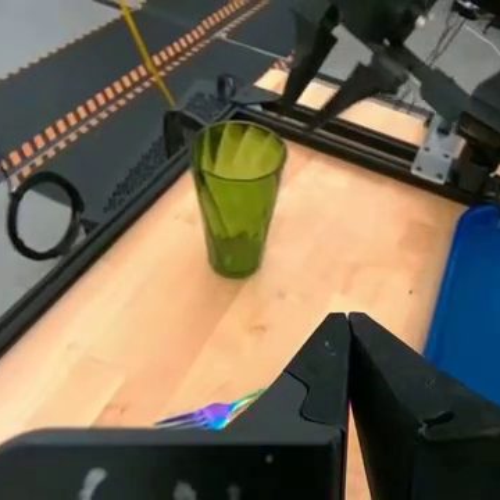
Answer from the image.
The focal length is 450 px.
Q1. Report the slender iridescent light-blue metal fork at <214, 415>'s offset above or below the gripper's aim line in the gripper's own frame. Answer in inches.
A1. 8.6 in down

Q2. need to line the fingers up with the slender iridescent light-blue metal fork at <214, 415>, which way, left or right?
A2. Left

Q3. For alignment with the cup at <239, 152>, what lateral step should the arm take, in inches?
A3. 3.1 in to the left

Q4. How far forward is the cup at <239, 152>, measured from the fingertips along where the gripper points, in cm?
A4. 36.3 cm

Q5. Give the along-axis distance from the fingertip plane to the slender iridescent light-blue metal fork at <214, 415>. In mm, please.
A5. 231 mm

